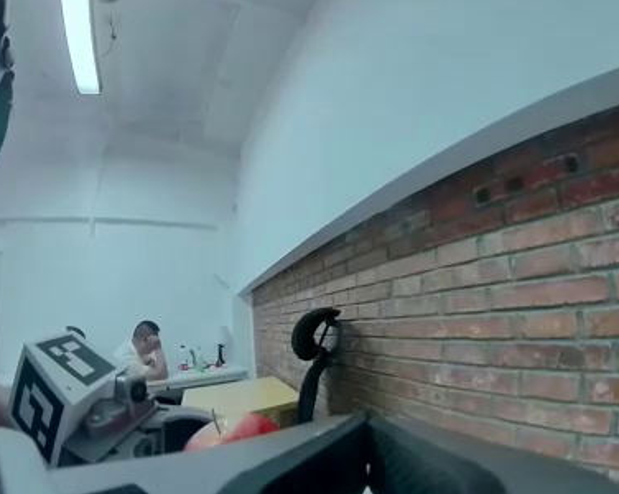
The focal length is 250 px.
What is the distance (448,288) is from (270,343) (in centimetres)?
148.8

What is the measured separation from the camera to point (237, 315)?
2264 mm

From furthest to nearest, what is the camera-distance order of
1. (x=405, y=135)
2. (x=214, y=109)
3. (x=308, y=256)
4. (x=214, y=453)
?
(x=214, y=109), (x=308, y=256), (x=405, y=135), (x=214, y=453)

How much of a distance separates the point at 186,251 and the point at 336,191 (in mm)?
1986

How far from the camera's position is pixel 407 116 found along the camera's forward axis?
506 millimetres

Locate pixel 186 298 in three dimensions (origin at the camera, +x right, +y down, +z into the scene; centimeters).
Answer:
(-108.6, 41.4, 216.4)

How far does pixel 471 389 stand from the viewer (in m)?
0.389

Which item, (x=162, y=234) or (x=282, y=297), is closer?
(x=282, y=297)

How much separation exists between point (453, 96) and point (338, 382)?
0.955 m

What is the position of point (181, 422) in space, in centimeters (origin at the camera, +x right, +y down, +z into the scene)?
(-12.2, 14.4, 18.5)

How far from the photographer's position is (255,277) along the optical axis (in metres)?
1.610

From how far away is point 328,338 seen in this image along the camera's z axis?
0.815 metres

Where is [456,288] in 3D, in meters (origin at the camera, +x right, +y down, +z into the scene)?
(0.321, 0.085, 0.476)

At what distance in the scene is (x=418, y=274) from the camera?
58.7cm

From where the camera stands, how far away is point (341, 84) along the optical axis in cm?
82.9

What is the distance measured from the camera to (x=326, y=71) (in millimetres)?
981

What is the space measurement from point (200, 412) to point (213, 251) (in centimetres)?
236.5

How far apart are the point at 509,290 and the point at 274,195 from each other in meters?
1.211

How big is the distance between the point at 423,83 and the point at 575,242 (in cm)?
44.3

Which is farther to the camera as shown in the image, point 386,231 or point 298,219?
point 298,219

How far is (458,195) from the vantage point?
0.506 m

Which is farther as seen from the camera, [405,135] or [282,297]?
[282,297]

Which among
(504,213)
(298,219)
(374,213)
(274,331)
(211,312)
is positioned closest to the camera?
(504,213)
